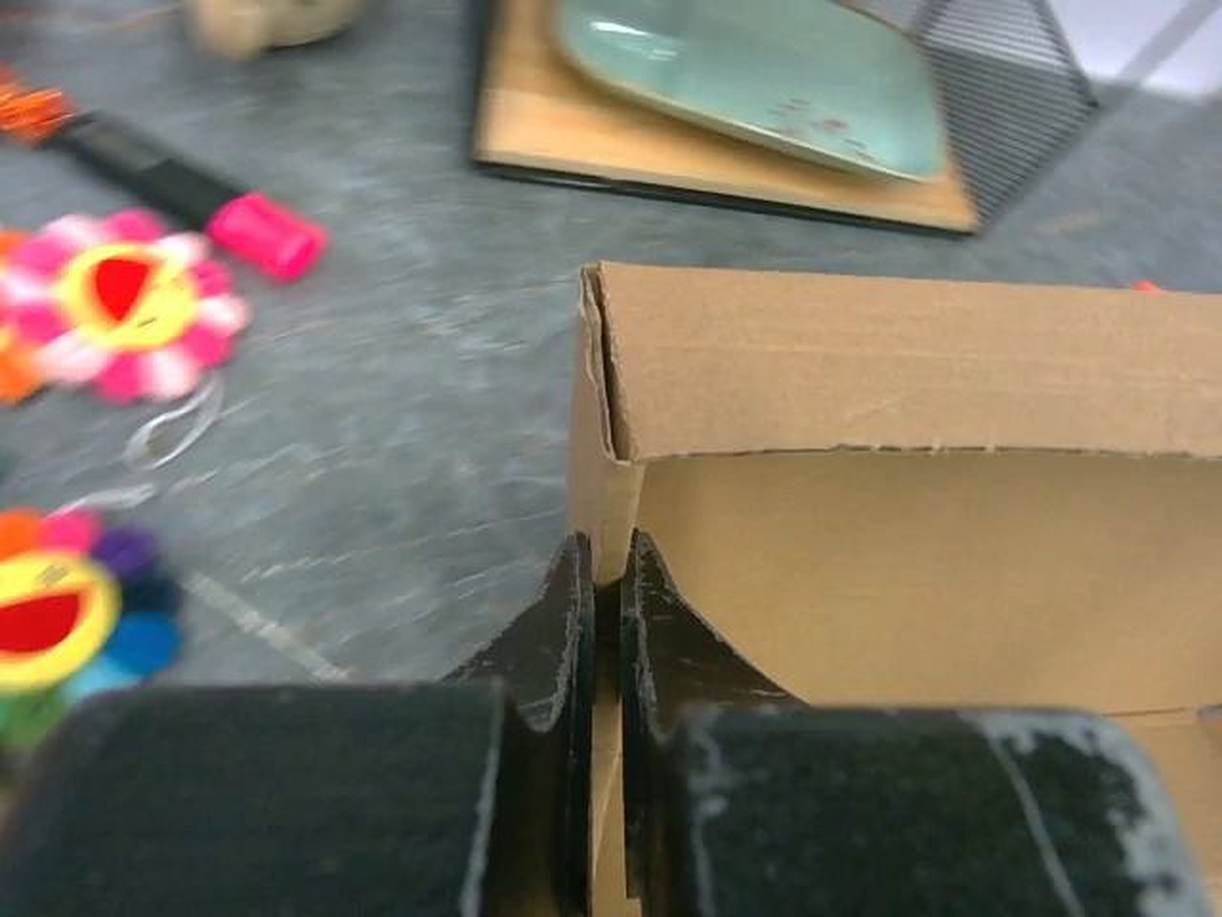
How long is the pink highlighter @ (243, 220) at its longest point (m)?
about 0.109m
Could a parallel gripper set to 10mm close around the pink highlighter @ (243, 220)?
no
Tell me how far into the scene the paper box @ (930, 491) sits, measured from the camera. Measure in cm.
about 19.3cm
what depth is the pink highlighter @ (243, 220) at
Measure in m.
about 0.289m
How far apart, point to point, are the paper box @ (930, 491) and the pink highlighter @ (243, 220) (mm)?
about 267mm
